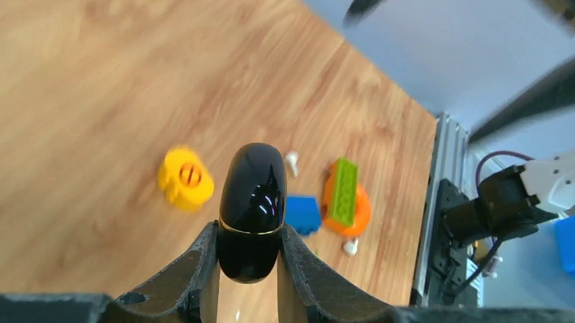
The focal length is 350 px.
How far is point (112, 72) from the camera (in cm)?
40.6
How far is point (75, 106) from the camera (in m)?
0.367
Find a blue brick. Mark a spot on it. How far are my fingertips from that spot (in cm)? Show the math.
Where the fingertips would meet: pixel (250, 229), depth ≈ 14.9 cm
Blue brick: pixel (303, 217), depth ≈ 40.6 cm
Ahead = object depth - fingertip depth = 40.6 - 14.9 = 25.7 cm
Right of the fingertips ≈ 5.9 cm
Down from the fingertips ≈ 1.7 cm
Total distance = sqrt(ahead^2 + right^2 + down^2) = sqrt(25.7^2 + 5.9^2 + 1.7^2) = 26.4 cm
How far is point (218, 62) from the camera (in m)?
0.498
